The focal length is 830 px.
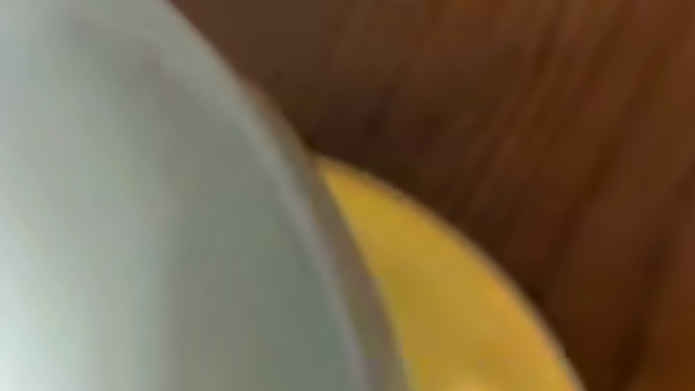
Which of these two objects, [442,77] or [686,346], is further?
[442,77]

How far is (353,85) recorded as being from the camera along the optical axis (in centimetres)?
19.7

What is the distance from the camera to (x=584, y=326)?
6.54 inches

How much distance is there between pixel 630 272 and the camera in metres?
0.165

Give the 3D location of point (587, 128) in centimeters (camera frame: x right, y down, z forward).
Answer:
(5.1, -1.4, 17.4)

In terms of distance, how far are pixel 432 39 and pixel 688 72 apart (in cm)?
5.7

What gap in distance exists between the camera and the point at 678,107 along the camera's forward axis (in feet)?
0.547

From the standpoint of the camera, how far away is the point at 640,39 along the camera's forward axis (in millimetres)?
172

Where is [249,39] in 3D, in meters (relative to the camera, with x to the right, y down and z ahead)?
(-0.024, -0.039, 0.211)

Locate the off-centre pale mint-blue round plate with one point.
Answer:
(26, 298)

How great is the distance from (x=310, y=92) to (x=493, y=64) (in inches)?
1.76

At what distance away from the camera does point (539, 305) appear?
6.72 inches

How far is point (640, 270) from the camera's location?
16.4 cm

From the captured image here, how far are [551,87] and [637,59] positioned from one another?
0.019m

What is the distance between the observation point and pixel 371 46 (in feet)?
0.646

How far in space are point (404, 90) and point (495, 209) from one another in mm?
36
